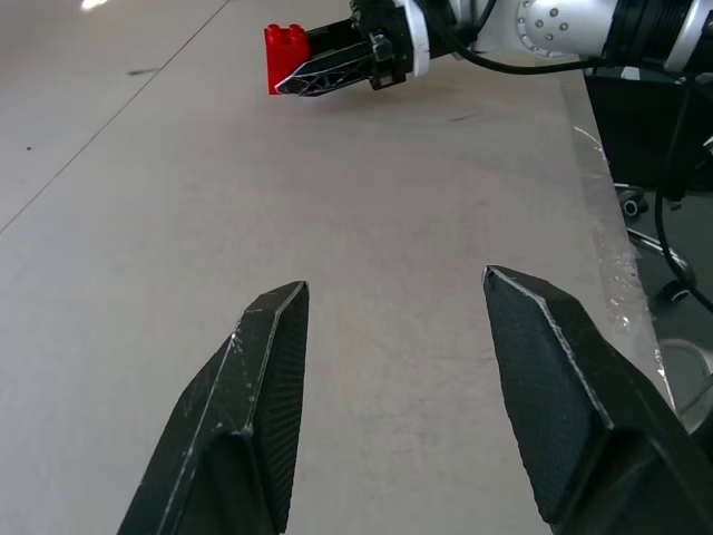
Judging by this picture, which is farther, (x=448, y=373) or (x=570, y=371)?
(x=448, y=373)

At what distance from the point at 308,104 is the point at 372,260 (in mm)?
166

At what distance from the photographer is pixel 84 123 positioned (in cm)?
34.6

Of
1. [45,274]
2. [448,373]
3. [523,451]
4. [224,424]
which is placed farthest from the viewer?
[45,274]

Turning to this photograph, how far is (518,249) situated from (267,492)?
221 mm

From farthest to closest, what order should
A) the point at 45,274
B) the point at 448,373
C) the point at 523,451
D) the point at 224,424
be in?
the point at 45,274 > the point at 448,373 > the point at 523,451 > the point at 224,424

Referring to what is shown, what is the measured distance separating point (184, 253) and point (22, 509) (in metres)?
0.141

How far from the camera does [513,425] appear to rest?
0.088 m

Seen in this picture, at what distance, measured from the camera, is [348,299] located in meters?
0.238

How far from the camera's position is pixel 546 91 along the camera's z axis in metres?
0.357

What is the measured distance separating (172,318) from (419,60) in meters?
0.234

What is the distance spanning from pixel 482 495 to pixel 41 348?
225 mm

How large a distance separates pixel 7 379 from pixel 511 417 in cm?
24.0

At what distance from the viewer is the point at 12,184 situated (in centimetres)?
30.4

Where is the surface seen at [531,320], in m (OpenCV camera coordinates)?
(0.031, 0.009, 0.077)

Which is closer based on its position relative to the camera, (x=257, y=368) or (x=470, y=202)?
(x=257, y=368)

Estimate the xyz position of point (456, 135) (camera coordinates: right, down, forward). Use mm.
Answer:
(74, -99, 324)

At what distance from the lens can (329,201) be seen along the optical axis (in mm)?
283

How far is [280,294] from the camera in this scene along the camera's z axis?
8.9 centimetres

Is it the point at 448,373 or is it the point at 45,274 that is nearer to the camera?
the point at 448,373

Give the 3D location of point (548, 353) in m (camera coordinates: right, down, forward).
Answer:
(0.031, 0.014, 0.071)

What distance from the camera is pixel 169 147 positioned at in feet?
1.055

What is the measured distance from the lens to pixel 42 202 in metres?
0.292
